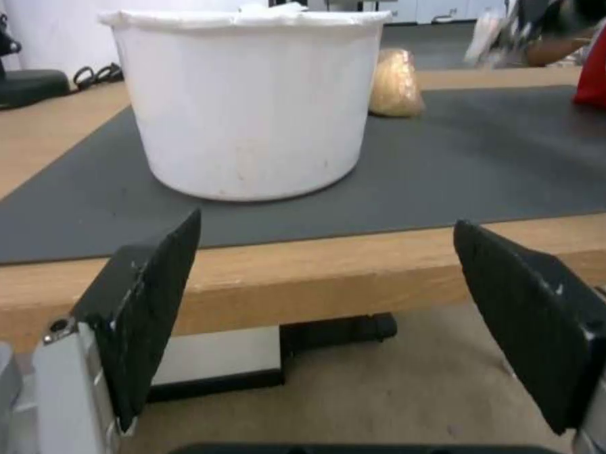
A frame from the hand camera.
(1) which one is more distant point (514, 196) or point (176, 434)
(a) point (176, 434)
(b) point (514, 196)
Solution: a
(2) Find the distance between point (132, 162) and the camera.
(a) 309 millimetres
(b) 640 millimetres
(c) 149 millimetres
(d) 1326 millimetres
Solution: a
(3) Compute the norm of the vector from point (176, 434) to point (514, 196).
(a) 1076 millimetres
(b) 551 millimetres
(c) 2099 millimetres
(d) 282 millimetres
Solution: a
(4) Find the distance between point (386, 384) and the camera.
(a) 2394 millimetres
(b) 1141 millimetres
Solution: b
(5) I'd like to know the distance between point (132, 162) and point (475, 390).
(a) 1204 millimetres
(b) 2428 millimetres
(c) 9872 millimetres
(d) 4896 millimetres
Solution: a
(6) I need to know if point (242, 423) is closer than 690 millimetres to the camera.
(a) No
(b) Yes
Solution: a
